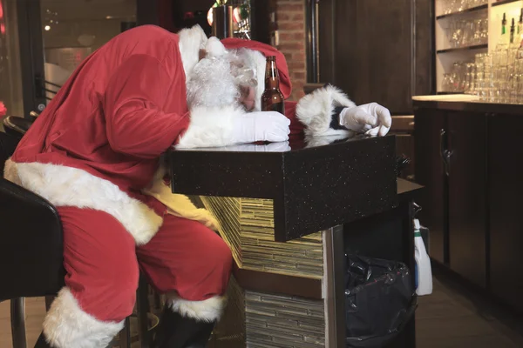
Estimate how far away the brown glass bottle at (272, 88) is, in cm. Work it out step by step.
Endpoints: (272, 55), (272, 111)
Real size ≈ 16.6 cm
Size in the image = 111 - 55 = 56 px
Focal length ≈ 700 px
Depth = focal length × real size / size in the image = 700 × 16.6 / 56 = 207.5 cm
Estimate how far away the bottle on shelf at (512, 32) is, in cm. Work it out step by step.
Endpoints: (512, 18), (512, 43)
Real size ≈ 15.1 cm
Size in the image = 43 - 18 = 25 px
Depth = focal length × real size / size in the image = 700 × 15.1 / 25 = 422.8 cm
